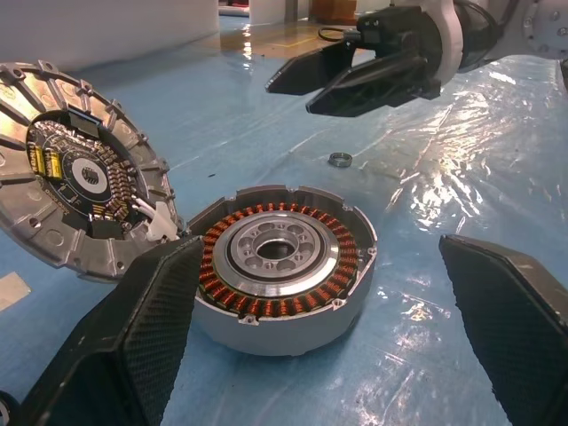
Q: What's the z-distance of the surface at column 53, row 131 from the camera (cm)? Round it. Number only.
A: 13
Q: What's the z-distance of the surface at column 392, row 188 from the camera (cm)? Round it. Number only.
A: 27
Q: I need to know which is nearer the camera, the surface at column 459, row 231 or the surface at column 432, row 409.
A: surface at column 432, row 409
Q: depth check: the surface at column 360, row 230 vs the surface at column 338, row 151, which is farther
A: surface at column 338, row 151
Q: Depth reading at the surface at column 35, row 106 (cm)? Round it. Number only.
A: 12
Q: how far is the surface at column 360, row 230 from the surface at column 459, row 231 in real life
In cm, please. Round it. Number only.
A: 10
